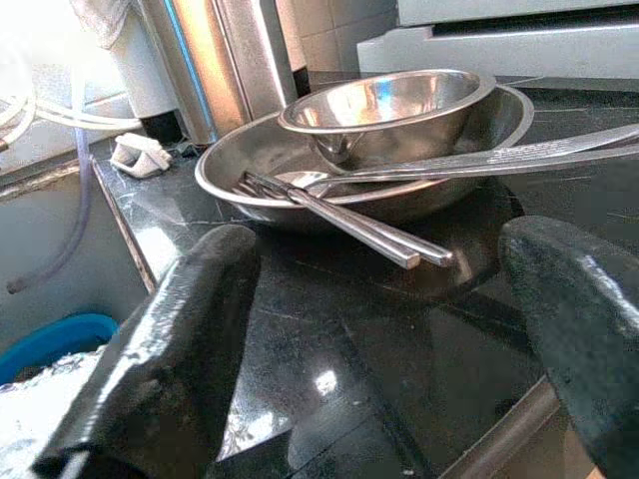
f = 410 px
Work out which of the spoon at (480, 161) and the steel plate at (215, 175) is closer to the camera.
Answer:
The spoon
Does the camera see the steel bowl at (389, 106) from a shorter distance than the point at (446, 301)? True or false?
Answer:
False
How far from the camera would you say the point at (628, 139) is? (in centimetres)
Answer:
About 11.3 centimetres
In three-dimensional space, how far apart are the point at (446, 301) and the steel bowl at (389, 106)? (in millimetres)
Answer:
About 148 millimetres
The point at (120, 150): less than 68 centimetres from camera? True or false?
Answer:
True
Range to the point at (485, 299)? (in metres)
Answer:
About 0.144 metres
